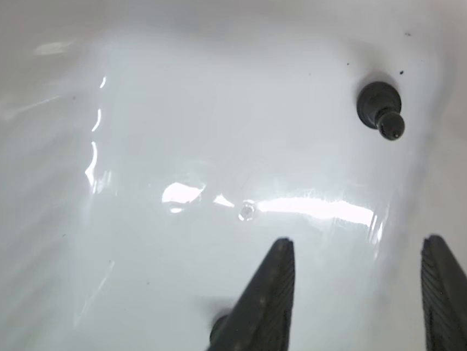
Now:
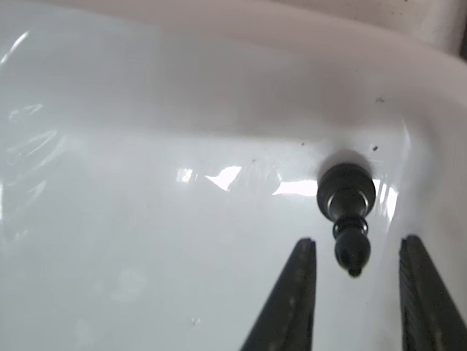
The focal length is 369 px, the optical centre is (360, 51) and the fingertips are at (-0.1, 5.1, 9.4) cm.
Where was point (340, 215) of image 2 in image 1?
[379, 108]
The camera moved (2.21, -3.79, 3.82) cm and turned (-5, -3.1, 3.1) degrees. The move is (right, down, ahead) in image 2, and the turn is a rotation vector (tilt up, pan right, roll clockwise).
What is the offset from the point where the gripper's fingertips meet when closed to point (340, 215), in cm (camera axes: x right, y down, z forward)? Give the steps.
Match in image 1: (379, 108)
Lens distortion: small
With the camera's turn undone = (379, 108) rotated by (5, 3.1, -3.1) degrees = (401, 74)
Shift in y = 74 - 215 = -141 px
Pixels from centre = 74 - 51 = 23 px
Depth = (focal length · move down - pixels from centre · move ahead) / shift = (369 · (-3.79) - 23 · 3.82) / (-141) = (-1398.51 - 87.86) / (-141) = -1486.37 / (-141) = 10.5 cm
Right of the camera ≈ -0.6 cm
Down from the camera ≈ 4.4 cm
From the fingertips = (right, down, depth) - fingertips = (-0.6, 4.4, 10.5) - (-0.1, 5.1, 9.4) = (-0.5, -0.7, 1.1) cm
Would closing now pinch that exact spot? maybe
